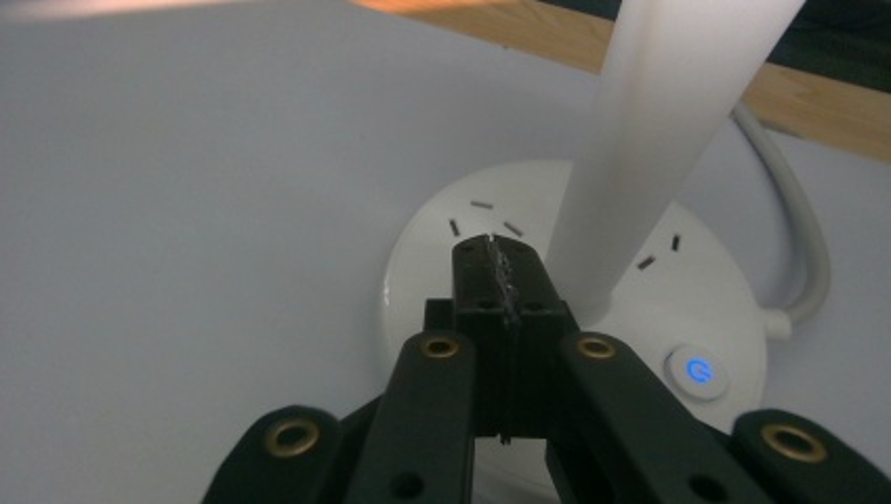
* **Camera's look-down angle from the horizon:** 56°
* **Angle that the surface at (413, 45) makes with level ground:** 0°
